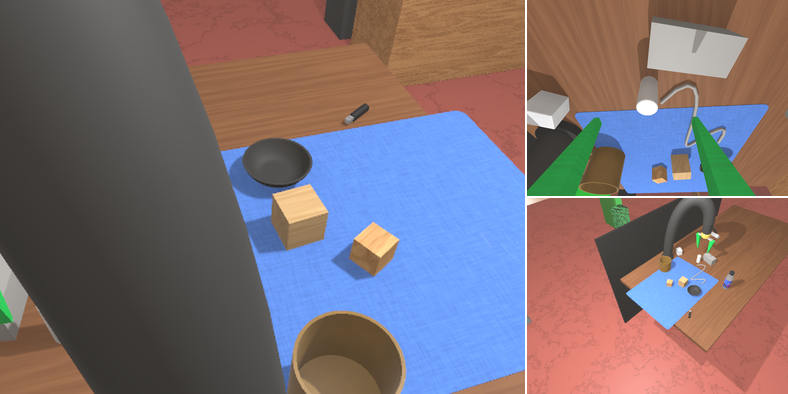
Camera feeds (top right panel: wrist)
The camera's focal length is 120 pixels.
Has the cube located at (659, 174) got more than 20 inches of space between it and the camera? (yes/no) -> No
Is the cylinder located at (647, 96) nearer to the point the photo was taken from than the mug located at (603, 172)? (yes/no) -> Yes
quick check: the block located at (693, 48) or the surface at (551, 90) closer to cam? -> block located at (693, 48)
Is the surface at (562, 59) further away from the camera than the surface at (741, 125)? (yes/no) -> No
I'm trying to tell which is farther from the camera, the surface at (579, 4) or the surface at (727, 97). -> surface at (727, 97)
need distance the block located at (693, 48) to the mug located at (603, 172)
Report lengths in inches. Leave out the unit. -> 12.0
